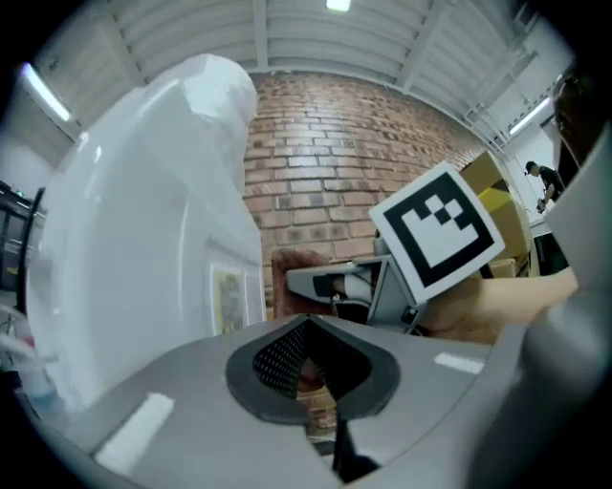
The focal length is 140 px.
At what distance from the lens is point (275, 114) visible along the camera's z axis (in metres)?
0.596

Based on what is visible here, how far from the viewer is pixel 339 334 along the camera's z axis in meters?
0.074

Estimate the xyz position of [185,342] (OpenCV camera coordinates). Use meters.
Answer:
(-0.060, 0.049, 0.052)

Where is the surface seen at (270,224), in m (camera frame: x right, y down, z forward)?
(-0.110, -0.063, 0.454)

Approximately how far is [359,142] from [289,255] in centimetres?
70.6

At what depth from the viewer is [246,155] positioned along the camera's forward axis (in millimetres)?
514

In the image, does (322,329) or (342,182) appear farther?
(342,182)

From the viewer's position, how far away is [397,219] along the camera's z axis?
3.07 inches

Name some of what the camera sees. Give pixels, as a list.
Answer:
- water dispenser [144,240]

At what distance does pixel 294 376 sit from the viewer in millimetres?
83

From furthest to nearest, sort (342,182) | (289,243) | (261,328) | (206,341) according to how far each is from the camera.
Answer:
1. (342,182)
2. (289,243)
3. (261,328)
4. (206,341)

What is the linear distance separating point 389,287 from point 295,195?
46.0 cm

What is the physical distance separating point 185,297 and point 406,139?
1113 mm

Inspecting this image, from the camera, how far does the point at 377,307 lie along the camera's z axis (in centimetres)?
8.2

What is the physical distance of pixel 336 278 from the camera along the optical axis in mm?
120

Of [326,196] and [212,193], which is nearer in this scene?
[212,193]

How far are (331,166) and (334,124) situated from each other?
315 millimetres

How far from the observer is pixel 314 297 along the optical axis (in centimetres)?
13.3
